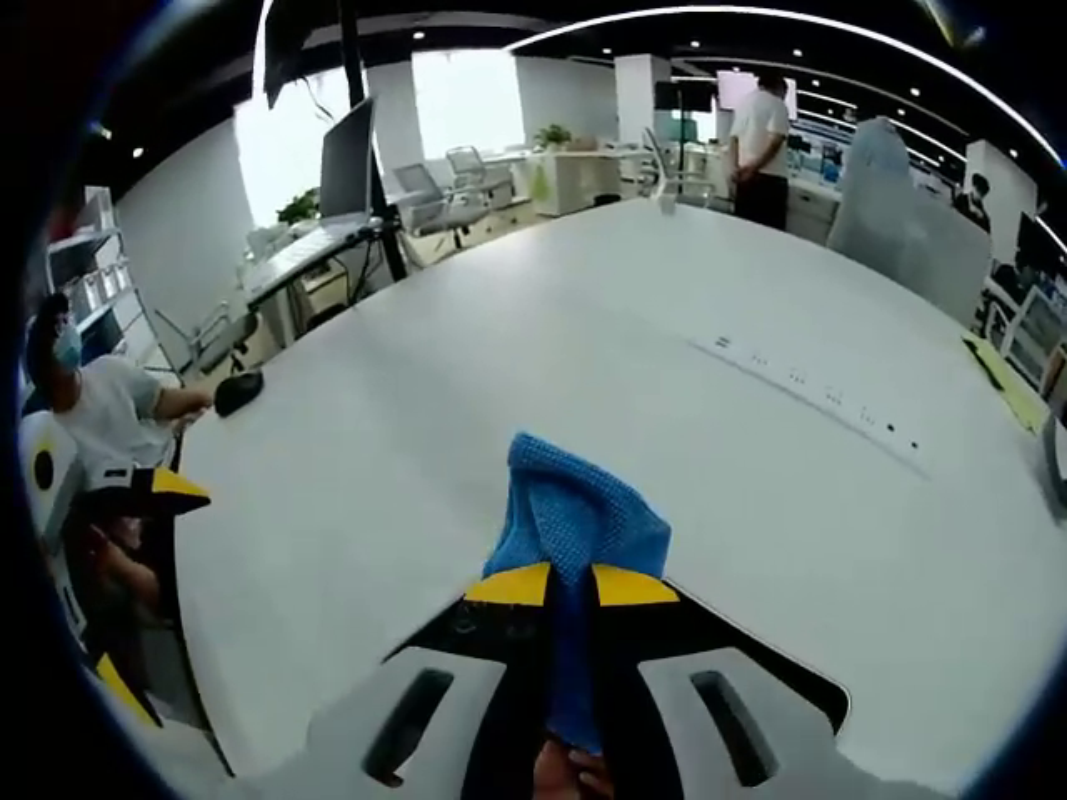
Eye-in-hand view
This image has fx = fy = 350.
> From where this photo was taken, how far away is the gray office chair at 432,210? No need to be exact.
approx. 2196 millimeters
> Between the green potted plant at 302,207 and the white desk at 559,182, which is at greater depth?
the white desk
